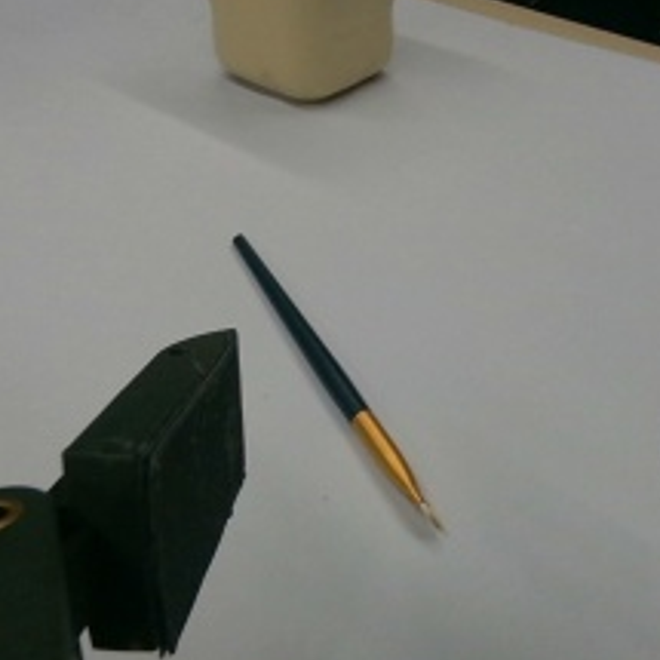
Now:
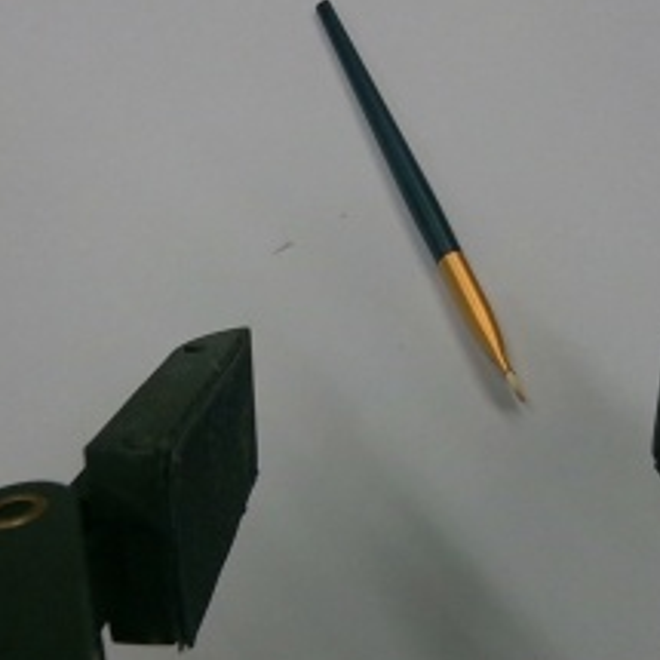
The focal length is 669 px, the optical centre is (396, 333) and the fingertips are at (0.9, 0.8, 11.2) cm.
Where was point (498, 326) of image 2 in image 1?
[409, 466]
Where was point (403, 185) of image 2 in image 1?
[314, 362]
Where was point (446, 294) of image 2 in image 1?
[360, 447]
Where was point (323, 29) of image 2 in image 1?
[239, 256]
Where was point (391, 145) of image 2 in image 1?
[302, 334]
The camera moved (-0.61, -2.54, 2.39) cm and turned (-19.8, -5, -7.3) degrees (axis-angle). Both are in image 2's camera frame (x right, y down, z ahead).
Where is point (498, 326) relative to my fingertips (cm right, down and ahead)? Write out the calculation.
In image 1: (409, 466)
Lens distortion: small
With the camera's turn undone = (409, 466) rotated by (19.8, 5, 7.3) degrees = (466, 237)
Shift in y = 237 - 326 = -89 px
Pixels from centre = 237 - 333 = -96 px
Depth = (focal length · move down - pixels from centre · move ahead) / shift = (669 · (-2.54) - (-96) · 2.39) / (-89) = (-1699.26 - (-229.44)) / (-89) = -1469.82 / (-89) = 16.5 cm
Right of the camera = (x - centre x) · depth / focal length = (498 - 396) · 16.5 / 669 = 2.5 cm
Down from the camera = (y - centre y) · depth / focal length = (326 - 333) · 16.5 / 669 = -0.2 cm
Offset = (right, down, depth) - fingertips = (2.5, -0.2, 16.5) - (0.9, 0.8, 11.2) = (1.6, -1.0, 5.3) cm
Between the fingers? no
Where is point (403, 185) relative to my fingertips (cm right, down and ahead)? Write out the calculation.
In image 1: (314, 362)
Lens distortion: small
With the camera's turn undone = (314, 362) rotated by (19.8, 5, 7.3) degrees = (383, 118)
Shift in y = 118 - 185 = -67 px
Pixels from centre = 118 - 333 = -215 px
Depth = (focal length · move down - pixels from centre · move ahead) / shift = (669 · (-2.54) - (-215) · 2.39) / (-67) = (-1699.26 - (-513.85)) / (-67) = -1185.41 / (-67) = 17.7 cm
Right of the camera = (x - centre x) · depth / focal length = (403 - 396) · 17.7 / 669 = 0.2 cm
Down from the camera = (y - centre y) · depth / focal length = (185 - 333) · 17.7 / 669 = -3.9 cm
Offset = (right, down, depth) - fingertips = (0.2, -3.9, 17.7) - (0.9, 0.8, 11.2) = (-0.7, -4.7, 6.5) cm
Between the fingers? no
